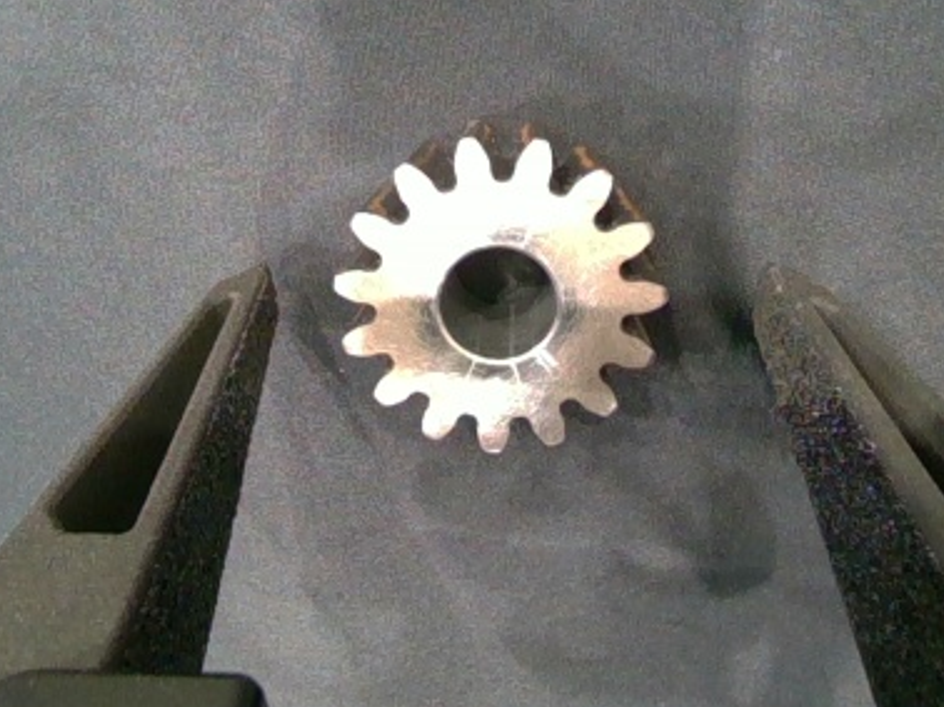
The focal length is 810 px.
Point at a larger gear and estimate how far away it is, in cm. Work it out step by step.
Position in the image: (443, 283)
Endpoints: (481, 143), (517, 418)
Apparent span = √((517 − 481)² + (418 − 143)²) = 277 px
Actual span ≈ 3.8 cm
Depth = focal length × actual span ÷ apparent span = 810 × 3.8 ÷ 277 = 11.1 cm
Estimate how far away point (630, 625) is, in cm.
14.4
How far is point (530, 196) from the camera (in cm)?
10.4
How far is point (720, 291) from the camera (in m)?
0.121
